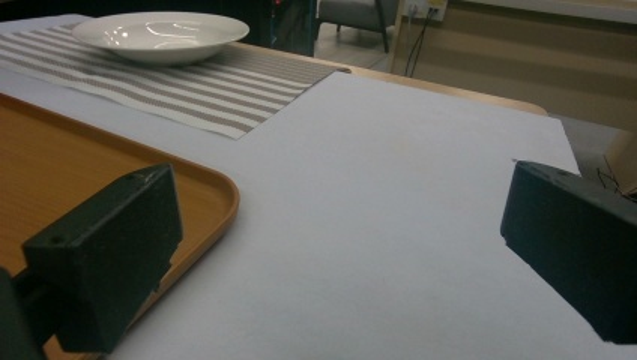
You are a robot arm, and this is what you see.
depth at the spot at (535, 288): 0.167 m
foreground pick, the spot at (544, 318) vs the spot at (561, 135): the spot at (544, 318)
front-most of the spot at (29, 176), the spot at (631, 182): the spot at (29, 176)
